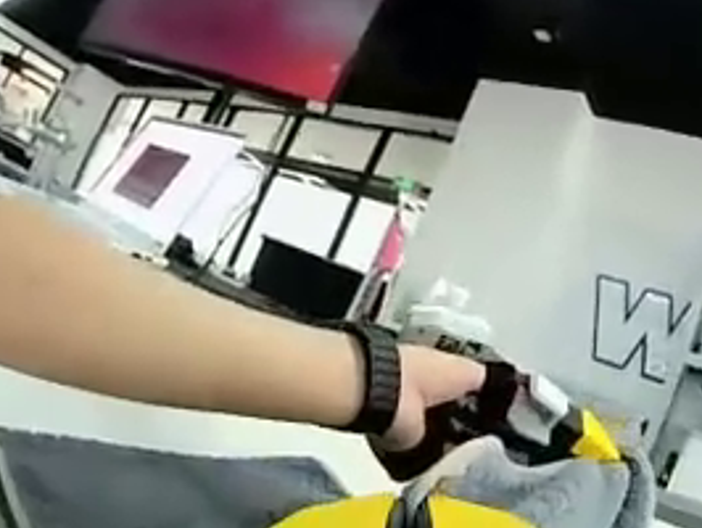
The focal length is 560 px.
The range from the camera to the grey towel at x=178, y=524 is 0.3 metres.
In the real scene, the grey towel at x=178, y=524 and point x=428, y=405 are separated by 0.2 metres, point to point.
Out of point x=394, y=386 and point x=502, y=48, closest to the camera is point x=394, y=386.
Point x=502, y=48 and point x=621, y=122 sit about 0.8 metres from each other.
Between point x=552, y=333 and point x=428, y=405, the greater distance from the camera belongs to point x=552, y=333.
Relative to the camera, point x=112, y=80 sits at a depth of 5.5 metres.
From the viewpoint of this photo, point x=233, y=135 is 0.9 metres away.
